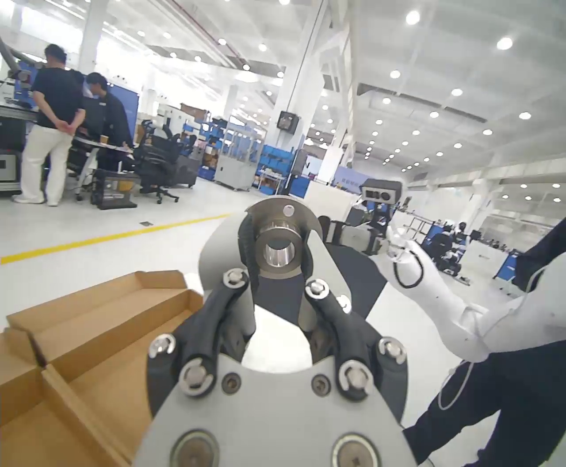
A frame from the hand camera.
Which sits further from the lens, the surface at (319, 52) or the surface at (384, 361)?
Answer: the surface at (319, 52)
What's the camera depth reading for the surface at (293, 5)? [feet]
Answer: 15.3 ft
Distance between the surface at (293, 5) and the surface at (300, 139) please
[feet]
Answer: 10.2 ft
